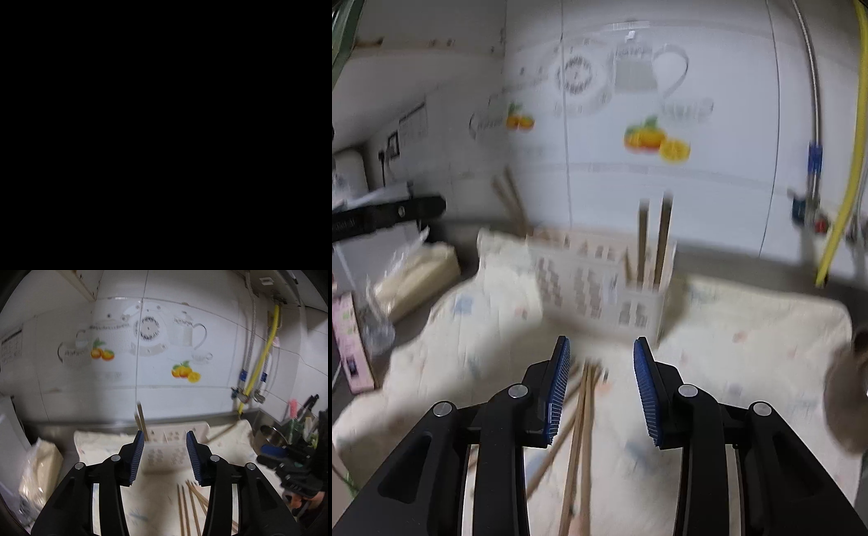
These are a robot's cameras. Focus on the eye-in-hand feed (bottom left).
Query: Give me the depth of the cloth at (188,505). Round it.
Result: Approximately 23 cm.
Query: At what distance from the camera does the white perforated utensil holder at (174,450) appear? Round it.
Result: Approximately 28 cm.
Query: Is the distance from the camera to the spot at pixel (268,405) smaller than the distance from the camera to the spot at pixel (196,299)? Yes or no?
Result: No.
Query: The spot at pixel (68,353) further away than the spot at pixel (98,469)? Yes or no?
Result: Yes.
